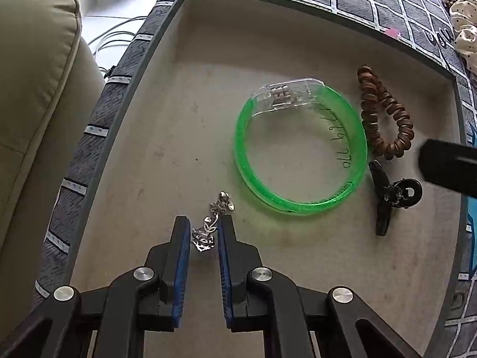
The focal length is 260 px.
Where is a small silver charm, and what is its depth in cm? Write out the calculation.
Position in the image: (203, 237)
Edge pixels: (197, 248), (226, 193)
Apparent size = sqrt((226 - 197)**2 + (248 - 193)**2) = 62 px
Physical size ~ 3.3 cm
Depth = focal length * physical size / apparent size = 260 * 3.3 / 62 = 13.8 cm
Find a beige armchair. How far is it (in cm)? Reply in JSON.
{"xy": [6, 78], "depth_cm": 26.7}
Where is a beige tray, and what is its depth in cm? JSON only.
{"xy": [224, 44], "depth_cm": 16.6}
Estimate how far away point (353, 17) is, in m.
0.18
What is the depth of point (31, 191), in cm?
37.2
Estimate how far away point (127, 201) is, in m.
0.14
